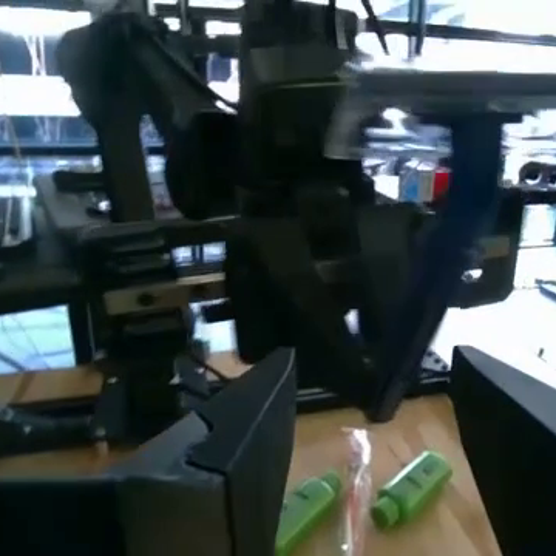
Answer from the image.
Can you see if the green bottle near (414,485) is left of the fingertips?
No
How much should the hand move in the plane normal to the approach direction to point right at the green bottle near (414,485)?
Right 3 in and down 11 in
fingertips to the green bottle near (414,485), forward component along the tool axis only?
Around 11 in
